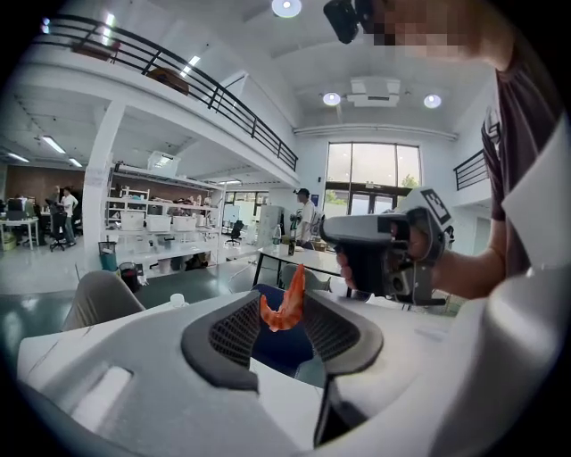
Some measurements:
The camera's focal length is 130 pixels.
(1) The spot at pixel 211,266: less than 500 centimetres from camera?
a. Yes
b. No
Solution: a
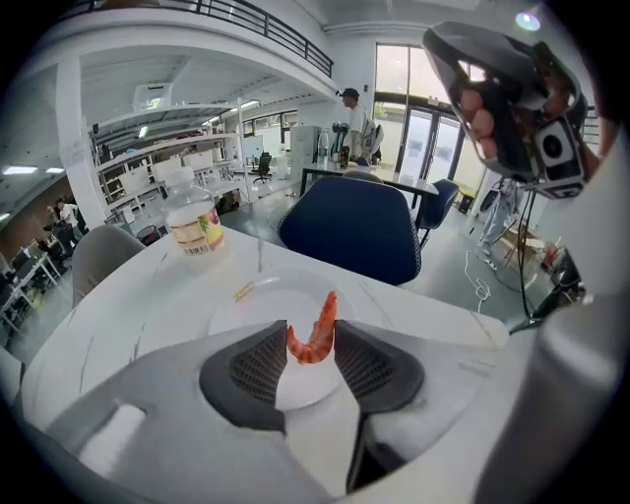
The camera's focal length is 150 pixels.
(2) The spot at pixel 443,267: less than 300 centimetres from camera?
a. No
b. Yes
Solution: b
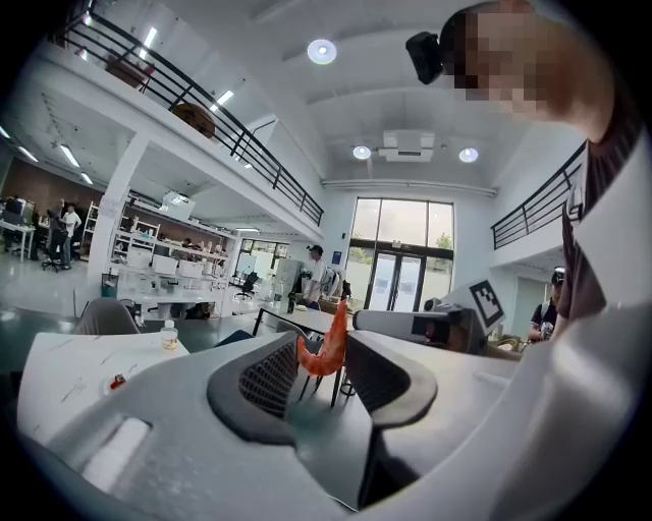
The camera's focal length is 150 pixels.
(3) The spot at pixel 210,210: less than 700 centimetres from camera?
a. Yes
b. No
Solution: a
